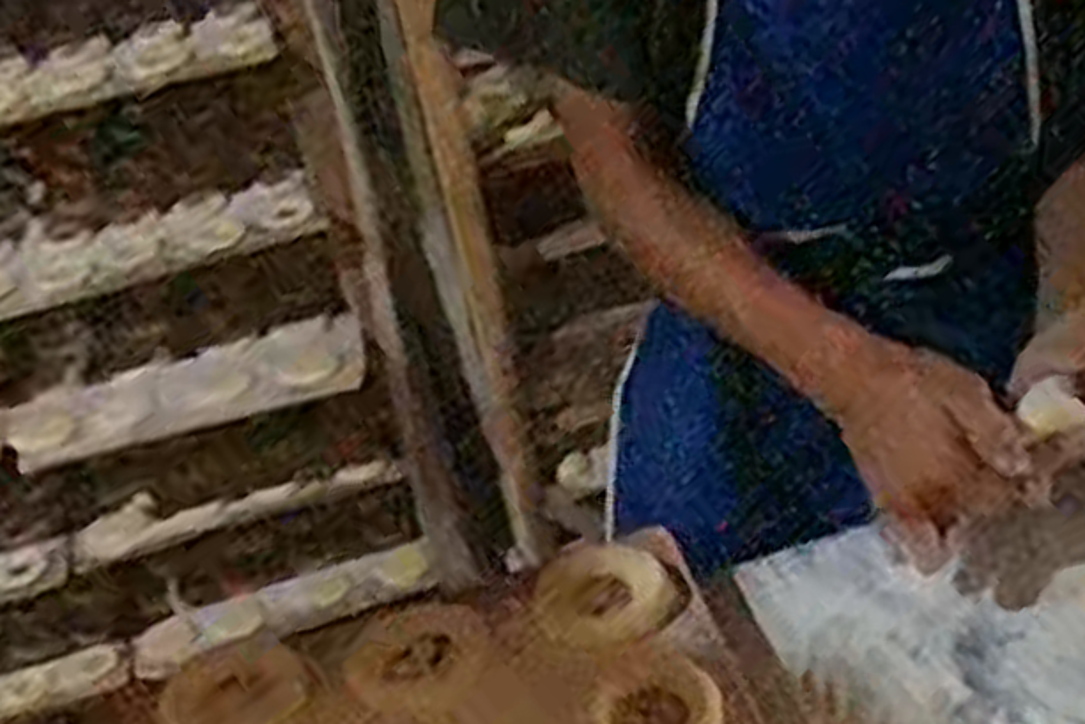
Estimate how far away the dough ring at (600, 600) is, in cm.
76.6
